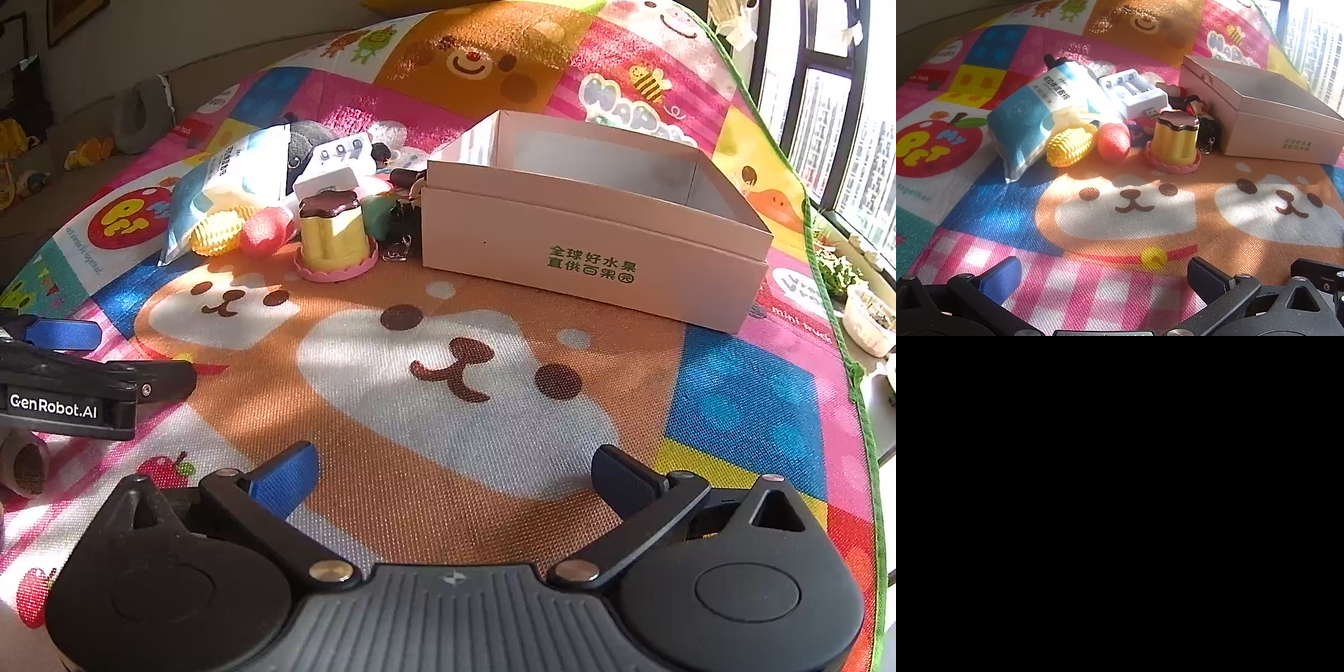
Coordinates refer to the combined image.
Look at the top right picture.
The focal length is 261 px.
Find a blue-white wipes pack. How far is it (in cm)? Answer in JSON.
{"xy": [1033, 114], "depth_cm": 21.3}
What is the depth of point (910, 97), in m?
0.328
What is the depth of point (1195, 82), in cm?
31.2
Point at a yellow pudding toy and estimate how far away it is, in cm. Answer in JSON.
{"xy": [1176, 139], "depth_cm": 21.5}
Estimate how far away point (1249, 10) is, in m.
0.397
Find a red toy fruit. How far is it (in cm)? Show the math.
Position in the image: (1113, 140)
Endpoints: (1113, 123), (1113, 163)
Size in pixels = 163 − 123 = 40 px
Actual size ≈ 3.7 cm
Distance = focal length × actual size ÷ size in pixels = 261 × 3.7 ÷ 40 = 24.1 cm
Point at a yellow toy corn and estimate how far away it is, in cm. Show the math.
Position in the image: (1071, 145)
Endpoints: (1063, 130), (1082, 159)
Size in pixels = √((1082 − 1063)² + (159 − 130)²) = 35 px
Actual size ≈ 3.1 cm
Distance = focal length × actual size ÷ size in pixels = 261 × 3.1 ÷ 35 = 23.1 cm
